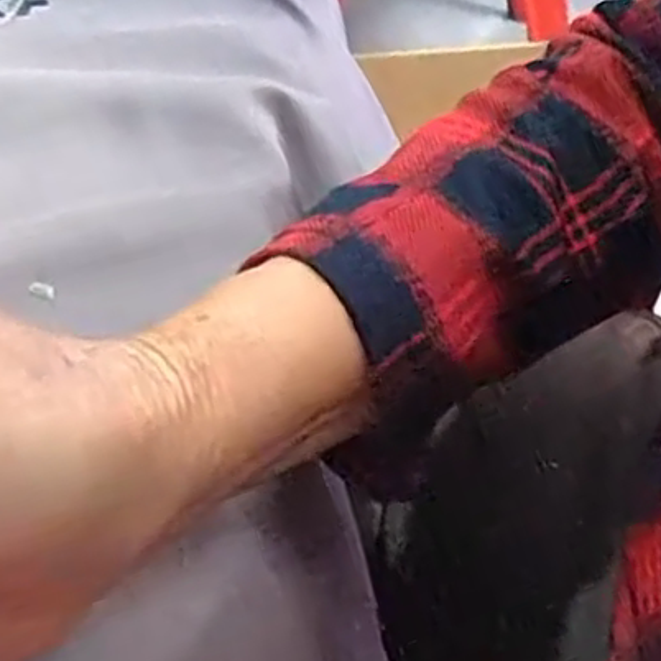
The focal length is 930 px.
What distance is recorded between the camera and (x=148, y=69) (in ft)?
1.255

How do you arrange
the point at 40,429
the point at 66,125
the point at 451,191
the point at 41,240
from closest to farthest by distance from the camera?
the point at 40,429
the point at 451,191
the point at 41,240
the point at 66,125

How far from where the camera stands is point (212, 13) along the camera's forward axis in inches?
16.63

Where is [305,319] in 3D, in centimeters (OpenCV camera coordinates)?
(-0.5, -0.3, 20.8)

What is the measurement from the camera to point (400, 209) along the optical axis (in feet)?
0.769

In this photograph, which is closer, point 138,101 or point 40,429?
point 40,429

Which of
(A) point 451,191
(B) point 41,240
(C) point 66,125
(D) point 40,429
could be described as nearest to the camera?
(D) point 40,429

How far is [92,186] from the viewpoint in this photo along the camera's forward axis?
0.343m

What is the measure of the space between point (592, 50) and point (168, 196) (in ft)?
0.524

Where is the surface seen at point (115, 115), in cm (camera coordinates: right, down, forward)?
(-8.0, -8.3, 36.4)

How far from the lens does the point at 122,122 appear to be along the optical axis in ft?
1.188

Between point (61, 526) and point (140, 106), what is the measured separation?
0.237 metres

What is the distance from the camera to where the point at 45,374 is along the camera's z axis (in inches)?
6.42

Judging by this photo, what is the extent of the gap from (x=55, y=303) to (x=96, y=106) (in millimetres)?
97

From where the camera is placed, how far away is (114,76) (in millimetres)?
380

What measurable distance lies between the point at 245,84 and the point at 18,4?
135 millimetres

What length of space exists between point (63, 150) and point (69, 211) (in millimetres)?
37

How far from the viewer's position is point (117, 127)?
14.21 inches

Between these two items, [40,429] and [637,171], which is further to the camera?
[637,171]

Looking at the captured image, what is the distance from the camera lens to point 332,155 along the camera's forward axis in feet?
1.185

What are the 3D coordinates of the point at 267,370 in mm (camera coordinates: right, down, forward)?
(-12, 7, 202)

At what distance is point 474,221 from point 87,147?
18.0 centimetres
